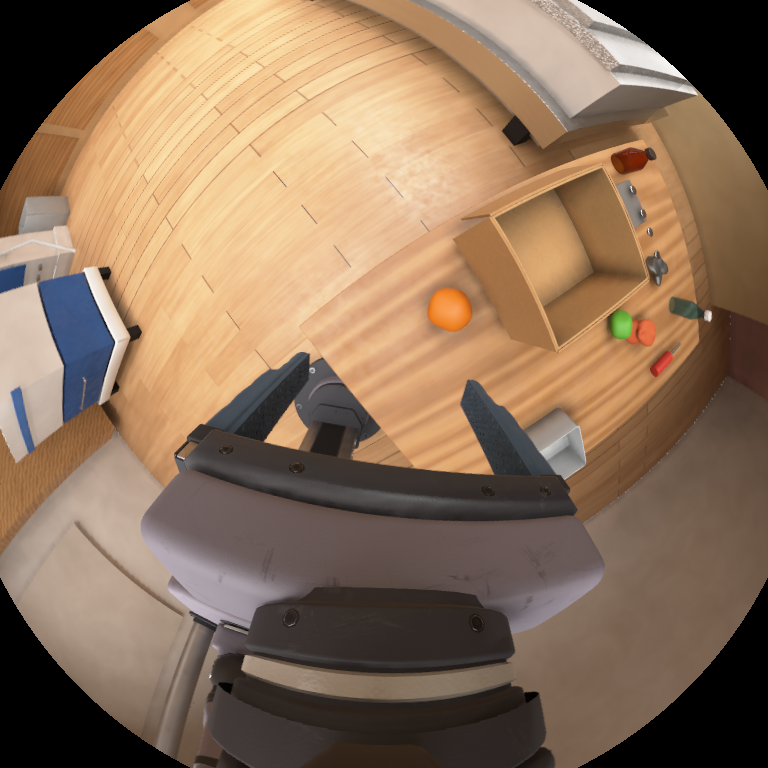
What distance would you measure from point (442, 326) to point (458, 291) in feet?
0.191

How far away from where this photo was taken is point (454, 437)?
0.489 metres

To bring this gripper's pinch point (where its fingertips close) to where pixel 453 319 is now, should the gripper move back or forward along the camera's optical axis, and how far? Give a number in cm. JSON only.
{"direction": "forward", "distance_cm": 14.7}

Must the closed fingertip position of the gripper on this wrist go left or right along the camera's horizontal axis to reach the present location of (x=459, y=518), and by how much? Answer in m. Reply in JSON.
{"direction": "right", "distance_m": 0.018}

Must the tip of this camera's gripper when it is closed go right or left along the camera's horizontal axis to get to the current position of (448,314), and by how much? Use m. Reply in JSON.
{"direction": "right", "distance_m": 0.089}

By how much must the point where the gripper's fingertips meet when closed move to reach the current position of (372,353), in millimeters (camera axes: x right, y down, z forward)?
(-22, -47, 220)

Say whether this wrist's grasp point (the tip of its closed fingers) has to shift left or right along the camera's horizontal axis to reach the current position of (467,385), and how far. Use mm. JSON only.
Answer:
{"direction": "right", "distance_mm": 65}

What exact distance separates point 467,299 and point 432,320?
62 mm

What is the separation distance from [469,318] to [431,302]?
61 mm

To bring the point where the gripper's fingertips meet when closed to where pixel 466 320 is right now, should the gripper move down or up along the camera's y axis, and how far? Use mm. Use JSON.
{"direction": "up", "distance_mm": 90}

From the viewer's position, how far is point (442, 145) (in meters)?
0.792

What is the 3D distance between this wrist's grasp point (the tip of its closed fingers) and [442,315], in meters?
0.195

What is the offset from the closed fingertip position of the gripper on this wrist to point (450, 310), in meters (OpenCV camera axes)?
(0.092, -0.101, 0.142)

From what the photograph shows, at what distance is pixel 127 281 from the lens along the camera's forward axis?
101.8 cm

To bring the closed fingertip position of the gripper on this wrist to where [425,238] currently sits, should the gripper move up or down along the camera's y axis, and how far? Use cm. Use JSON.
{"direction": "up", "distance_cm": 22.0}

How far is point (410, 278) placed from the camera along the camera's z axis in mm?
378

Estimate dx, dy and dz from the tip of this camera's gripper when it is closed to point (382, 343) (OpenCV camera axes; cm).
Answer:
(-0.5, -6.3, 21.3)

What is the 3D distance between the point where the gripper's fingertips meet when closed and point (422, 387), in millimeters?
249

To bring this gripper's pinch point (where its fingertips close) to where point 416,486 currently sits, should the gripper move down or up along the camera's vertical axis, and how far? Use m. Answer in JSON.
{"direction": "down", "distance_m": 0.033}

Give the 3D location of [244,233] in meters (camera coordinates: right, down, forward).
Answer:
(-0.667, -0.720, 0.969)
